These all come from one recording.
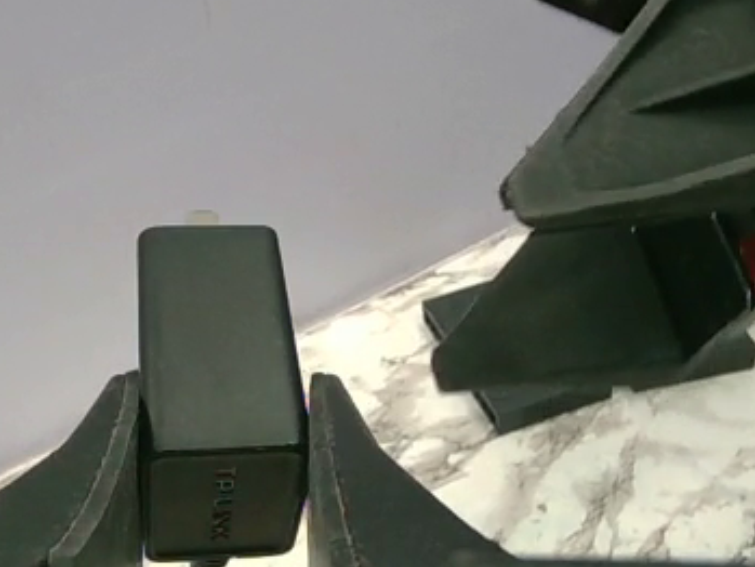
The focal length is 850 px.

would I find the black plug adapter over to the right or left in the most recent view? left
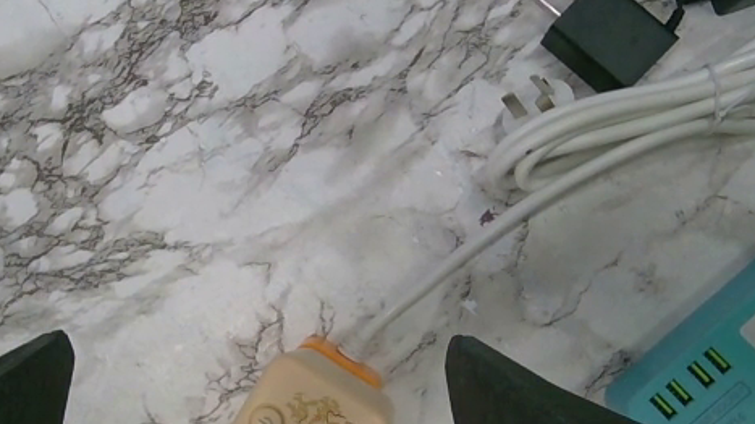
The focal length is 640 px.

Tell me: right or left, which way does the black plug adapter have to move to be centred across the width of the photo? left
